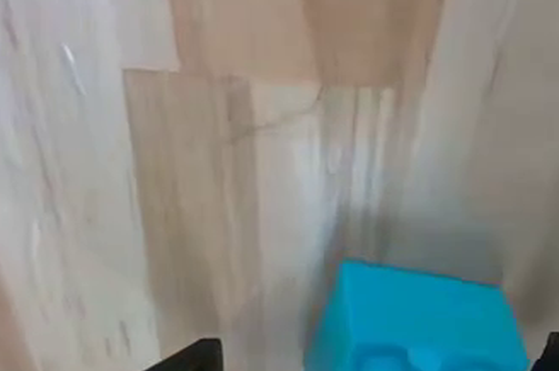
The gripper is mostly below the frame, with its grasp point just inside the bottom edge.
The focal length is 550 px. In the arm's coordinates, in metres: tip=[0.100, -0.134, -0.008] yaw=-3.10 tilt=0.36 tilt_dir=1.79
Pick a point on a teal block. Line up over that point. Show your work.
Teal block: pixel (414, 368)
Spot straight below the gripper: (381, 358)
Error right in the picture ≈ 0.003 m
Error up in the picture ≈ 0.015 m
Picture right, in the arm's axes = (cos(yaw), sin(yaw)) = (cos(-3.10), sin(-3.10)) = (-0.999, -0.042)
Picture up, in the arm's axes = (-sin(yaw), cos(yaw)) = (0.042, -0.999)
Move = error right × picture right + error up × picture up = 0.003 × (-0.999, -0.042) + 0.015 × (0.042, -0.999) = (-0.002, -0.015) m
New position = tip + move = (0.100, -0.134) + (-0.002, -0.015) = (0.098, -0.149) m
Distance to move = √((-0.002)² + (-0.015)²) = 0.015 m
Already lined up (within 0.02 m)? 0.015 < 0.02, so yes
